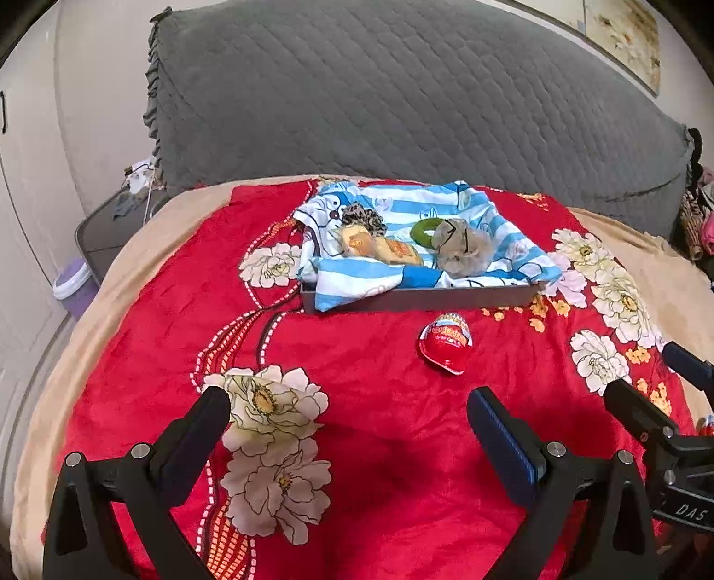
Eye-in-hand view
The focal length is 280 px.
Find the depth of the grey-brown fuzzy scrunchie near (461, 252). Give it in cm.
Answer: 36.7
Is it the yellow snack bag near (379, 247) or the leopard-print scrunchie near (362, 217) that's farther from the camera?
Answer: leopard-print scrunchie
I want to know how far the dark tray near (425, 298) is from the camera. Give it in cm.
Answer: 32.2
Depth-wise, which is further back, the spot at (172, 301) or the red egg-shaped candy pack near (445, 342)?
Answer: spot at (172, 301)
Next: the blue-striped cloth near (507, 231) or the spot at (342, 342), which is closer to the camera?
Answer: spot at (342, 342)
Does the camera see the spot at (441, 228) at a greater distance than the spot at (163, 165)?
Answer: No
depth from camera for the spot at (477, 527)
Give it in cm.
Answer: 15.0
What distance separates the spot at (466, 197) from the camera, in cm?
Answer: 46.7
